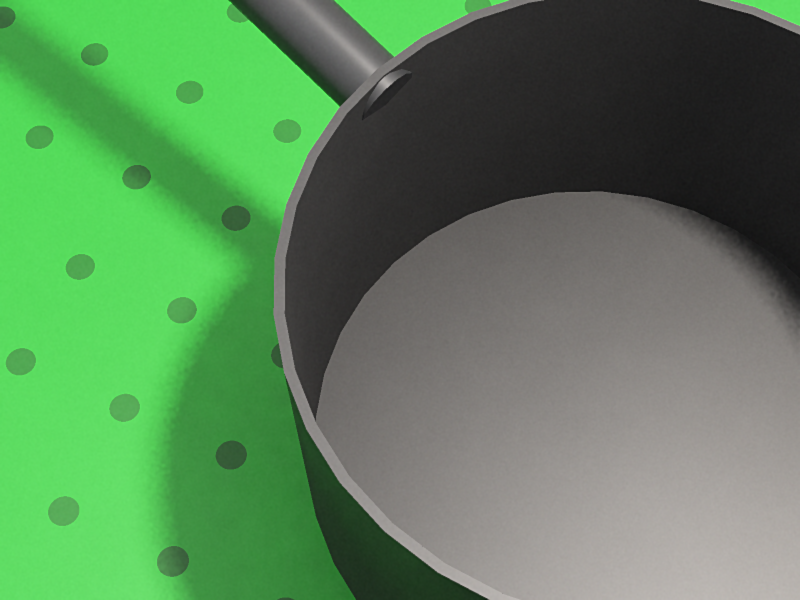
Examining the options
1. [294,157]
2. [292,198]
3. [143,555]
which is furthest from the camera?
[294,157]

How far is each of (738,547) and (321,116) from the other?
21.7 centimetres

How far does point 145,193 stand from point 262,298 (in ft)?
0.200

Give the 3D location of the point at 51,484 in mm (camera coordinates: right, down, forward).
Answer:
(-115, 61, 557)

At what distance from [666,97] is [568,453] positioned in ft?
0.396

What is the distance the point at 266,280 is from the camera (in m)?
0.591

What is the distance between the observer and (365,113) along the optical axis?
494 millimetres

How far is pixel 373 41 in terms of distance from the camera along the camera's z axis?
0.499 meters

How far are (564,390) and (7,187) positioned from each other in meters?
0.213

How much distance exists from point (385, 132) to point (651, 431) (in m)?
0.136

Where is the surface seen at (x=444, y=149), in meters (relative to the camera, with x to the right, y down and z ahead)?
(0.015, -0.049, 0.552)

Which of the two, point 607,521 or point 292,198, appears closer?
point 292,198

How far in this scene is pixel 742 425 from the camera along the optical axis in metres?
0.561

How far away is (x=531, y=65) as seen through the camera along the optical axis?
1.744ft

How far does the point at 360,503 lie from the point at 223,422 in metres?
0.144

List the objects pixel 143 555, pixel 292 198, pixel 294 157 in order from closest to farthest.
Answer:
pixel 292 198
pixel 143 555
pixel 294 157

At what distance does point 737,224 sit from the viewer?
1.941ft

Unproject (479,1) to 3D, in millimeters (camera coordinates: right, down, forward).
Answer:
(30, -114, 646)

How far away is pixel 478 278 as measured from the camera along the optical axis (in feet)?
1.924

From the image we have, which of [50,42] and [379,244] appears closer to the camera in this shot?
[379,244]

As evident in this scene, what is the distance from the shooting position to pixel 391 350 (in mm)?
574

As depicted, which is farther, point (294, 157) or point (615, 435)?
point (294, 157)

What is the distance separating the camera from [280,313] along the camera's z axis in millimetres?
456
